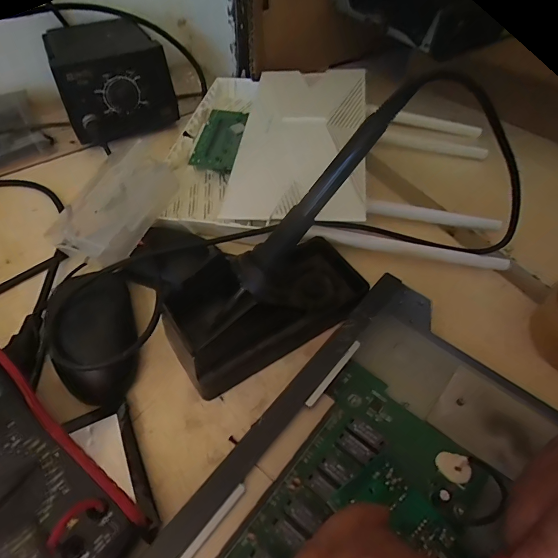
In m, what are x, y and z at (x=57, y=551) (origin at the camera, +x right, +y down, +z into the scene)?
(-0.108, 0.133, 0.196)

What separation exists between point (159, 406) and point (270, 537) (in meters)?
0.112

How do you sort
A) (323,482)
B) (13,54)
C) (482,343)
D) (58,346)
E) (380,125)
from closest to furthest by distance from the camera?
(380,125)
(323,482)
(58,346)
(482,343)
(13,54)

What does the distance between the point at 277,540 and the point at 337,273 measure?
7.70 inches

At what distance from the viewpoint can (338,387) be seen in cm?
28.3

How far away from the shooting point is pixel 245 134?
1.356 ft

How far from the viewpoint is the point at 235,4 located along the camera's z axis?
432mm

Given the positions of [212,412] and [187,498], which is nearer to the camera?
[187,498]

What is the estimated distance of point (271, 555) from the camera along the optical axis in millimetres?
217

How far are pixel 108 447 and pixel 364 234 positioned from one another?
25.2 centimetres

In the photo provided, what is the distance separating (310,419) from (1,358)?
201 mm

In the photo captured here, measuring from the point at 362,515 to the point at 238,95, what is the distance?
0.462 meters

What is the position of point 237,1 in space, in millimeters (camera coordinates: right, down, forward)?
(-44, -295, 428)

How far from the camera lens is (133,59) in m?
0.399

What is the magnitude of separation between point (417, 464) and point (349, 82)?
14.72 inches

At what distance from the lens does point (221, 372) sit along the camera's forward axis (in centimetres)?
27.4

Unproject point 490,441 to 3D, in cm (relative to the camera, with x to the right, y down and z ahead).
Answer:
(14.0, 10.8, 26.7)

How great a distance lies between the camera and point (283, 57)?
541 mm

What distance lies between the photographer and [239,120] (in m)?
0.445

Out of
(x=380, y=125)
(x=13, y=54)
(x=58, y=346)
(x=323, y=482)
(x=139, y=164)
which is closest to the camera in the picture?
(x=380, y=125)

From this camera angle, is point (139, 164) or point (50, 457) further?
point (139, 164)

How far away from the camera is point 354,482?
0.730 feet
